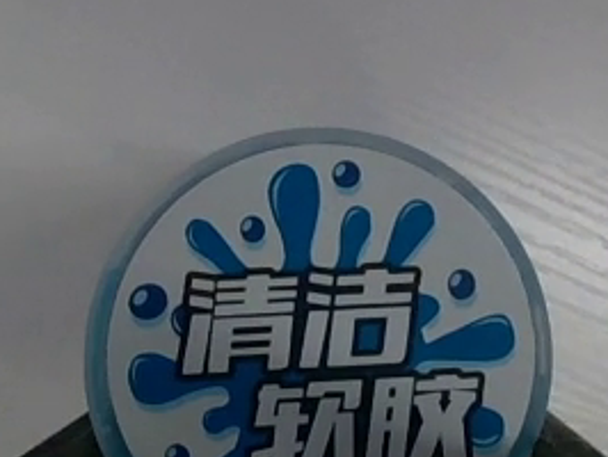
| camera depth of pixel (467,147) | 19.0 centimetres |
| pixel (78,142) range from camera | 18.8 centimetres |
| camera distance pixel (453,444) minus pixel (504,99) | -7.4 centimetres |
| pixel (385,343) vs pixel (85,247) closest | Pixel (385,343) |
